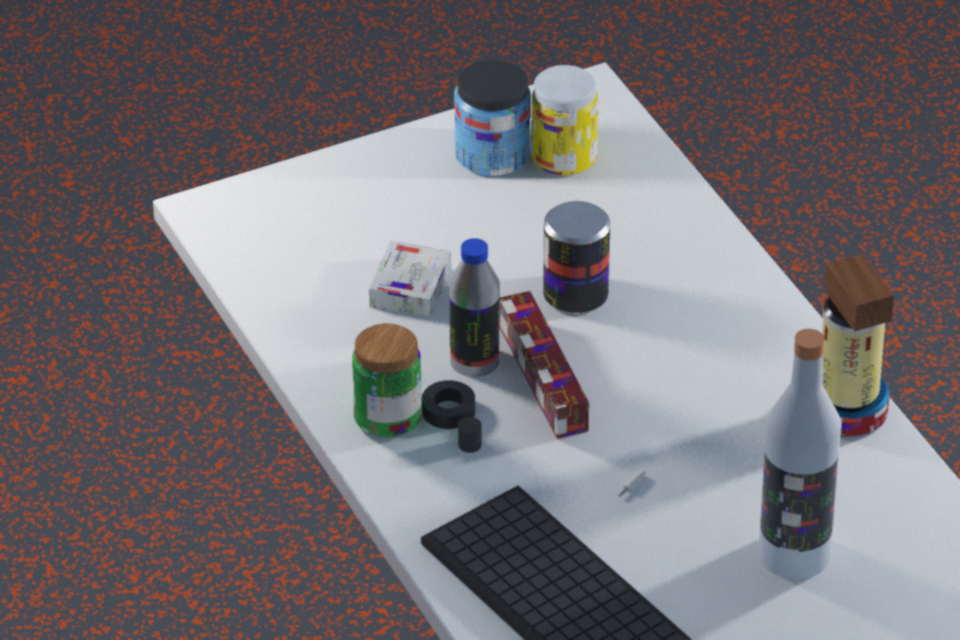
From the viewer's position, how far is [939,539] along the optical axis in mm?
4297

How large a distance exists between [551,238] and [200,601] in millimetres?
905

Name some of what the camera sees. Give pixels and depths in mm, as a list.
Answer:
- bottle [474, 312]: 4427 mm
- jar [386, 380]: 4354 mm

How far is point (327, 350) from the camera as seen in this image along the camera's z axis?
4523mm

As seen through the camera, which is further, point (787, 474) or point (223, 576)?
point (223, 576)

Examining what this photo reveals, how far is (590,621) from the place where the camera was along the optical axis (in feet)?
13.723

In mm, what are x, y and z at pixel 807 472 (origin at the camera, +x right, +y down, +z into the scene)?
(332, 155, 4152)

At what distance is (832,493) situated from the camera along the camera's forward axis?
419.6 cm

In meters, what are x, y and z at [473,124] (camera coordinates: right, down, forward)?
(-0.007, -0.225, 4.702)

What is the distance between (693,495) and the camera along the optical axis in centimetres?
434.8

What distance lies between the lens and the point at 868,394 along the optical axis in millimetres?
4388

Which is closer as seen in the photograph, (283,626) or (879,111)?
(283,626)

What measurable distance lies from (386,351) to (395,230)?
0.348 m

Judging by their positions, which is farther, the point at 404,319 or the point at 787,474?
the point at 404,319

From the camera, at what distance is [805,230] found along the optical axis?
5.716 meters

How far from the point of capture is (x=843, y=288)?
169.53 inches

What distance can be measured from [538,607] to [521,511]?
0.460 feet

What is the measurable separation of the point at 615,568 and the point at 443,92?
1.798 metres
